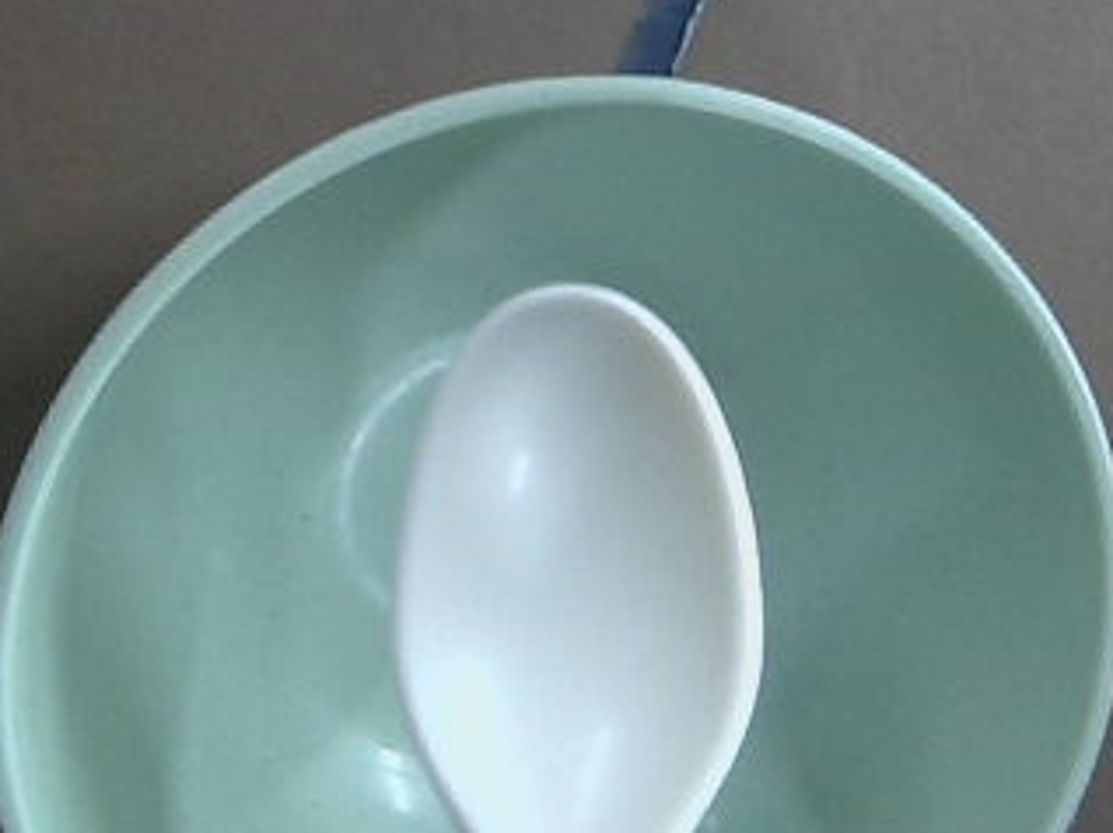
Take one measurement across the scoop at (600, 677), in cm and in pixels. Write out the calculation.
Real size: about 3.3 cm
Edges: (400, 677), (757, 677)
Apparent size = 757 - 400 = 357 px
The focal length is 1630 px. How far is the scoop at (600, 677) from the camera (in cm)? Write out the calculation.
Distance = focal length * real size / apparent size = 1630 * 3.3 / 357 = 15.1 cm
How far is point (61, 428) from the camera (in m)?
0.168
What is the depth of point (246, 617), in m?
0.220
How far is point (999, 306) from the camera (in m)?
0.189
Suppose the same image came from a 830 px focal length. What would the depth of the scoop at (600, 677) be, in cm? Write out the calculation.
Distance = focal length * real size / apparent size = 830 * 3.3 / 357 = 7.7 cm
